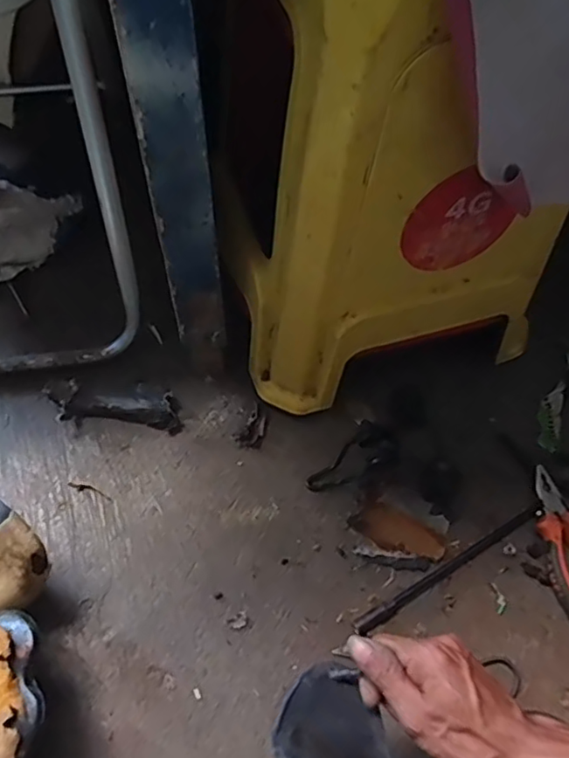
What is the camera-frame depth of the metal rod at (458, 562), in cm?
63.6
